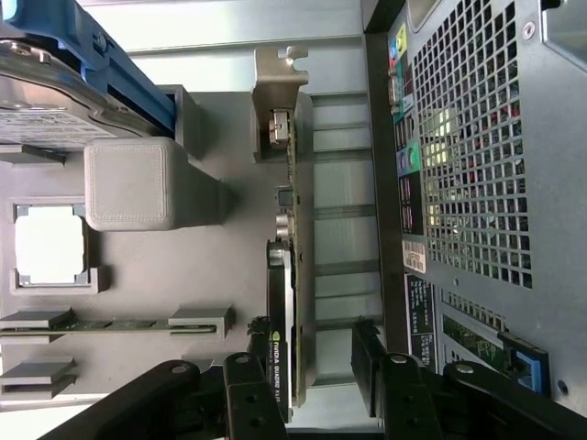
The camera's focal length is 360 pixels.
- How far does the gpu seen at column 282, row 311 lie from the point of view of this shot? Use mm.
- The depth is 175 millimetres.
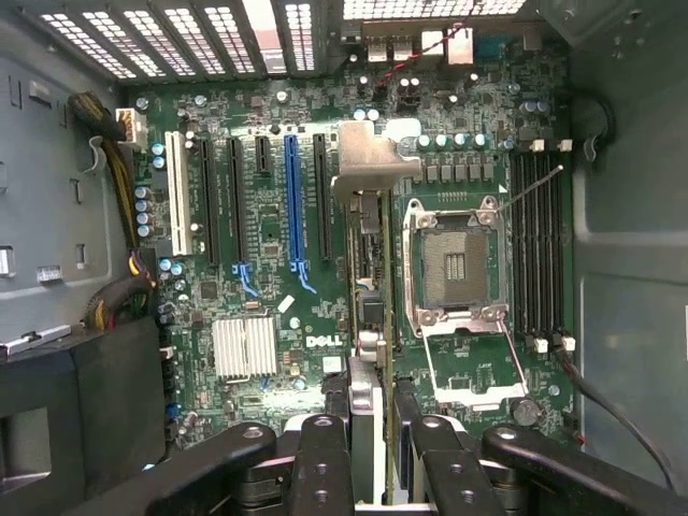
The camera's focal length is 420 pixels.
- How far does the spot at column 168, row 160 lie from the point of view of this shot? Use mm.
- The depth is 291 millimetres.
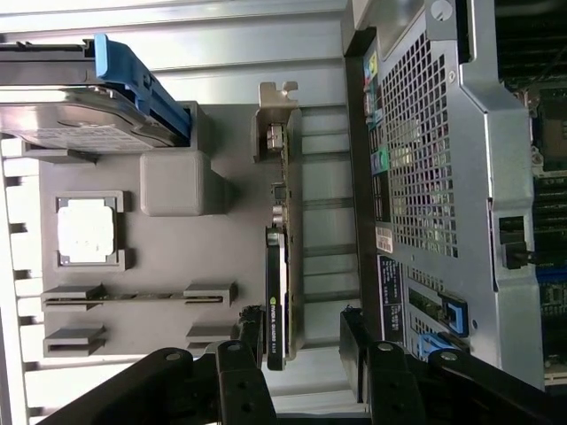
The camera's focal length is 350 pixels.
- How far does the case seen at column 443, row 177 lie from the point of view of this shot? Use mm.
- The depth is 163 millimetres.
